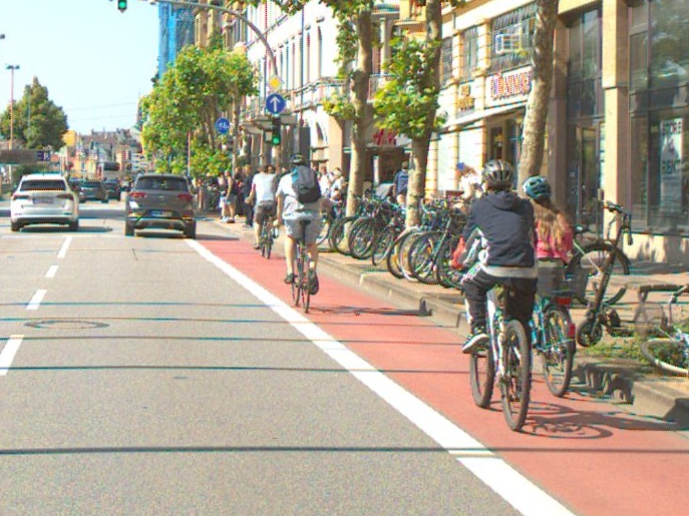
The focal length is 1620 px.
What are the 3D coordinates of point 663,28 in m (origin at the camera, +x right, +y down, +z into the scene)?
(5.71, -3.97, 29.93)

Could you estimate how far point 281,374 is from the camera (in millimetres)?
12539

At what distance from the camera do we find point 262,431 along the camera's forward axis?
9691mm

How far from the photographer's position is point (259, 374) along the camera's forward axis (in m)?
12.5

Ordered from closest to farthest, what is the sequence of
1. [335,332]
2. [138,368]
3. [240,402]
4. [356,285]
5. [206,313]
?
[240,402] → [138,368] → [335,332] → [206,313] → [356,285]

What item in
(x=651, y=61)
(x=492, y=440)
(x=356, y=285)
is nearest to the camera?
(x=492, y=440)

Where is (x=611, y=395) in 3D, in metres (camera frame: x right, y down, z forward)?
(1.93, 0.95, 12.26)

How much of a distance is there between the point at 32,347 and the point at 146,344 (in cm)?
101

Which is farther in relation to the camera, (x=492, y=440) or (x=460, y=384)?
(x=460, y=384)

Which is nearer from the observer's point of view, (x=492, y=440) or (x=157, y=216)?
(x=492, y=440)

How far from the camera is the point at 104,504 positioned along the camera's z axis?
741 cm

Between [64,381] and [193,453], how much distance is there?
9.95 ft

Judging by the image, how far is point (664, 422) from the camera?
1099 centimetres

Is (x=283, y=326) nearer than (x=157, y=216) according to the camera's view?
Yes

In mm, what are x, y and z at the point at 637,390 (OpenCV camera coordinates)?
(2096, 906, 12127)

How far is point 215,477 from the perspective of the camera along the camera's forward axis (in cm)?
819

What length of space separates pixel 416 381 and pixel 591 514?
4858mm

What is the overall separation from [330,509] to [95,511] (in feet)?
3.57

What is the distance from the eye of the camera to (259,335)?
15415mm

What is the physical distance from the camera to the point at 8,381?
37.8 ft

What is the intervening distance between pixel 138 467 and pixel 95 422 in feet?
5.11

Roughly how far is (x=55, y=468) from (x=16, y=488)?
61 centimetres

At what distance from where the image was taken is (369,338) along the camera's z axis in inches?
621
